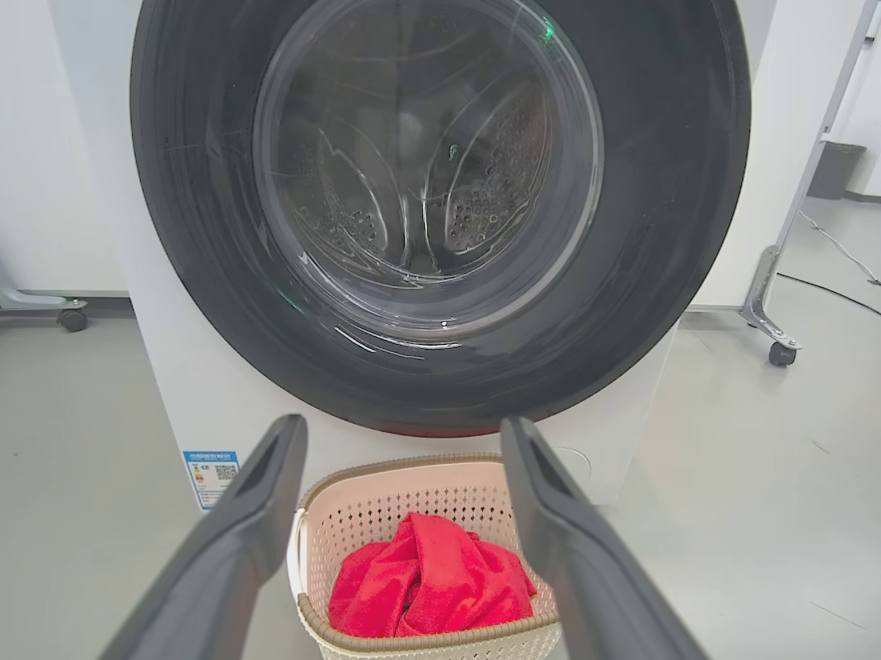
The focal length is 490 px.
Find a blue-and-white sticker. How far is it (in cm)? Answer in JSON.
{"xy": [210, 465], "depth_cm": 58.7}
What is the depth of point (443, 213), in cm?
48.8
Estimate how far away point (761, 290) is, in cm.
112.7
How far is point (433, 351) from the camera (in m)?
0.474
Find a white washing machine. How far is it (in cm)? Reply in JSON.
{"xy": [418, 180], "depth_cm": 47.4}
